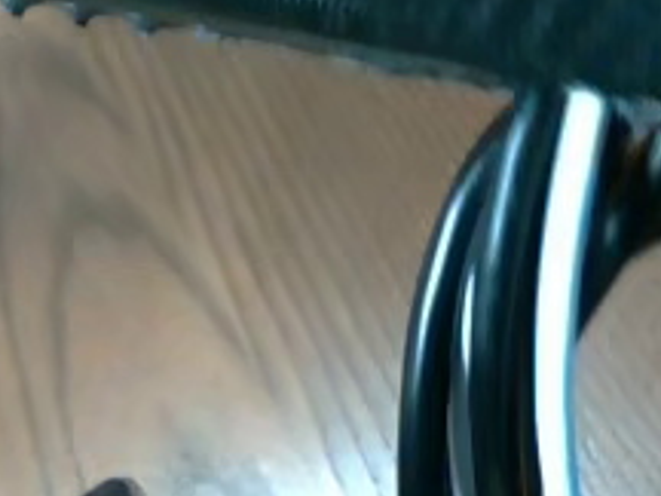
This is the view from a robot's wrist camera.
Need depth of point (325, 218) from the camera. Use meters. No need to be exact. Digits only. 0.33
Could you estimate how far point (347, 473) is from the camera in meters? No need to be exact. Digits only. 0.30
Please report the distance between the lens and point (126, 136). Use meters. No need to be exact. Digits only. 0.39
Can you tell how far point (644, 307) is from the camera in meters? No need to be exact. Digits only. 0.27
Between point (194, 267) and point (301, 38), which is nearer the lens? point (301, 38)
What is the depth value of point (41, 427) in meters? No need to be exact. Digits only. 0.37
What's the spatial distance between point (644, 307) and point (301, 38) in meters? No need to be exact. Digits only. 0.23
